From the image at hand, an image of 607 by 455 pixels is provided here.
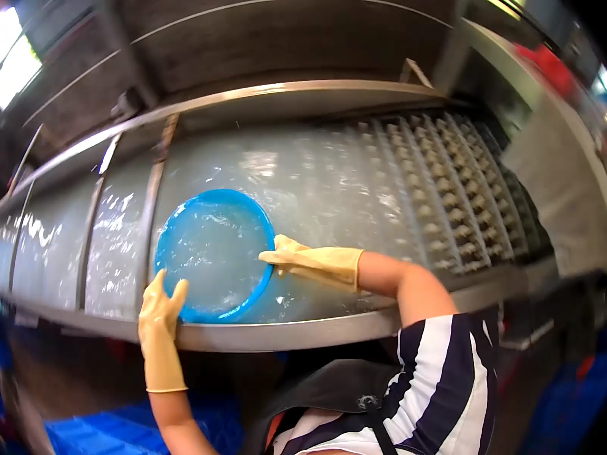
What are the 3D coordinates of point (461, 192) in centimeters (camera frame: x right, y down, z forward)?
(50.6, -11.2, 62.4)

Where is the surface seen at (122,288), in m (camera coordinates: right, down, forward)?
(-0.582, 0.199, 0.577)

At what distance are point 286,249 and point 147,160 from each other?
65.1cm

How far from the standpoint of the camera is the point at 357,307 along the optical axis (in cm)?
53.3

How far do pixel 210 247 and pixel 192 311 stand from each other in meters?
0.184

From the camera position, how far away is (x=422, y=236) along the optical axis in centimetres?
60.2

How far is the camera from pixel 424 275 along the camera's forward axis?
13.06 inches

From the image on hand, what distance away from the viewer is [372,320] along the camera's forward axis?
423mm

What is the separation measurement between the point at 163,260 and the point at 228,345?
0.351 m

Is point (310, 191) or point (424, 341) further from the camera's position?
point (310, 191)

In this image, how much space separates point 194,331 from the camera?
1.349ft

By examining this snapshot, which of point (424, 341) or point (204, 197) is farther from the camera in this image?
point (204, 197)

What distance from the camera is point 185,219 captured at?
2.041ft

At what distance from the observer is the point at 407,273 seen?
34.7cm

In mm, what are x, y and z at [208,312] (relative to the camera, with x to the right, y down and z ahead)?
(-240, 217, 539)

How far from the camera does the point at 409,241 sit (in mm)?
600

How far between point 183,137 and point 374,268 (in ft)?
2.717

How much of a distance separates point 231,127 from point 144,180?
1.275 ft

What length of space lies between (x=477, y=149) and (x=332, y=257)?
0.731m

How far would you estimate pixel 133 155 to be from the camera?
0.697m
